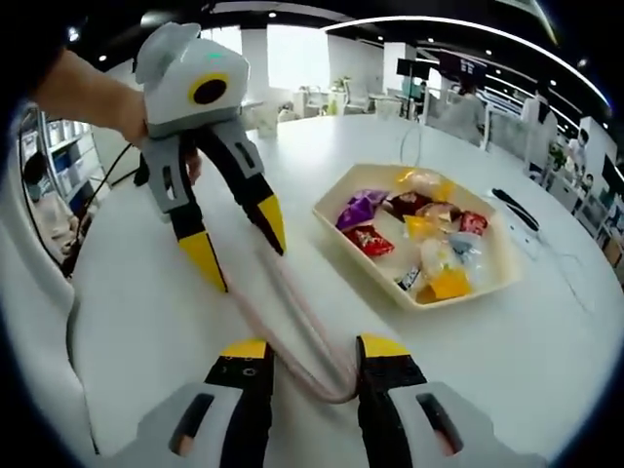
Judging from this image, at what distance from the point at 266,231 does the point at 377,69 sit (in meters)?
6.827

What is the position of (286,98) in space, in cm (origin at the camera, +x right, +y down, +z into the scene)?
(-70.9, -338.2, 401.1)

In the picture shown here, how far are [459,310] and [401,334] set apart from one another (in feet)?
0.191

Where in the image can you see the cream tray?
(507, 268)

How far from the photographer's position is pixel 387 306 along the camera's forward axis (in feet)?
0.457

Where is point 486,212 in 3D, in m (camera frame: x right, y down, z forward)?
(0.208, -0.036, 0.188)

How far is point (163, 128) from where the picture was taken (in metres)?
0.097

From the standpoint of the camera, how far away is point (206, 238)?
0.423 ft

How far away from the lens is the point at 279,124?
0.601m

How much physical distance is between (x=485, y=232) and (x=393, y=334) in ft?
0.526

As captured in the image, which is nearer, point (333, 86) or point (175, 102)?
point (175, 102)

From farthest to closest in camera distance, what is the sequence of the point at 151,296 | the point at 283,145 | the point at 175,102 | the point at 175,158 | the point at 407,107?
the point at 407,107
the point at 283,145
the point at 151,296
the point at 175,158
the point at 175,102

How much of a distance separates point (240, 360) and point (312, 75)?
220.90 inches

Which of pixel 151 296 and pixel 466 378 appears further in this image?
pixel 151 296

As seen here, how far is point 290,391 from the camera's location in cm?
9.8

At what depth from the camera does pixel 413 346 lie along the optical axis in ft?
0.377

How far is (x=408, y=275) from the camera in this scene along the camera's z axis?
5.39 inches

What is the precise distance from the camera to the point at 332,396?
3.68 inches
